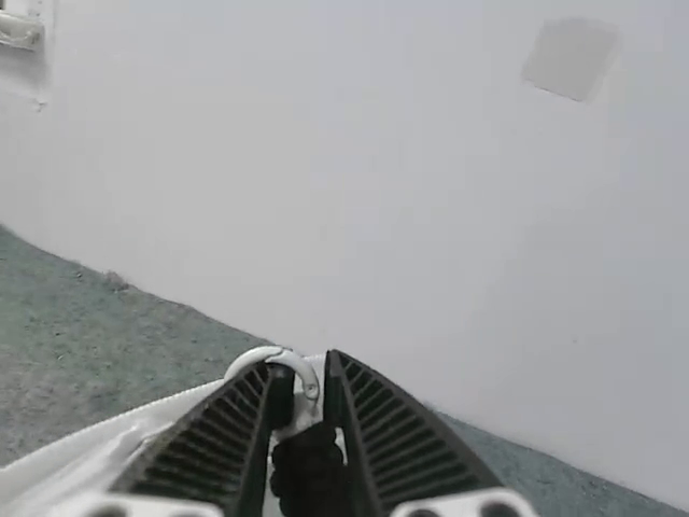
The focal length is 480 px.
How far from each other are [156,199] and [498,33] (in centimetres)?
39.1

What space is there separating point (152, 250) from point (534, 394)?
446 millimetres

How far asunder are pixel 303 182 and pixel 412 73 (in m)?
0.148

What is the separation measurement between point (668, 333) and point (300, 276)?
342 millimetres

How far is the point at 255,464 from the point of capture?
0.094m

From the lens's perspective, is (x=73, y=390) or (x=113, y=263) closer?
(x=73, y=390)

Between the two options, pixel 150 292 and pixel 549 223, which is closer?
pixel 549 223

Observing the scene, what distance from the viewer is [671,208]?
385 mm

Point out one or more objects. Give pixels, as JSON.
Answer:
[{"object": "zipper pull ring", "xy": [301, 369]}]

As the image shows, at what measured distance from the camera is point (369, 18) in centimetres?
42.1

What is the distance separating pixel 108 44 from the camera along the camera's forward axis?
0.513 m

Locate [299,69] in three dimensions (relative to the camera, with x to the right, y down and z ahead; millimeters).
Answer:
(-52, -180, 462)

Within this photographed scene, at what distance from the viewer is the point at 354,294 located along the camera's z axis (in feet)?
1.634

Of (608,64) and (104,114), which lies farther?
(104,114)

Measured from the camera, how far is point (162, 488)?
0.079m

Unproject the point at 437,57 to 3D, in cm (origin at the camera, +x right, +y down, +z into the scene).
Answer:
(7.1, -17.1, 41.3)

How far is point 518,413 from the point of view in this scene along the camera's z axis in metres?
0.483

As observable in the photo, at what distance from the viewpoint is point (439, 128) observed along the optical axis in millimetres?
428
